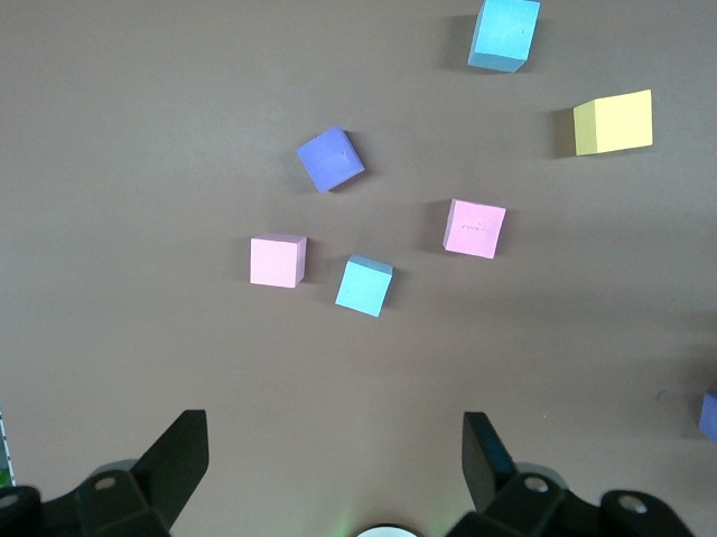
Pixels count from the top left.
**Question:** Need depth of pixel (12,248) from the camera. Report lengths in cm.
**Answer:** 66.2cm, roughly.

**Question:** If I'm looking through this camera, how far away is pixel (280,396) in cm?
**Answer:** It's about 67.5cm away.

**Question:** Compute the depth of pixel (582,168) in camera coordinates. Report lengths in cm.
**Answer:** Approximately 56.3cm.

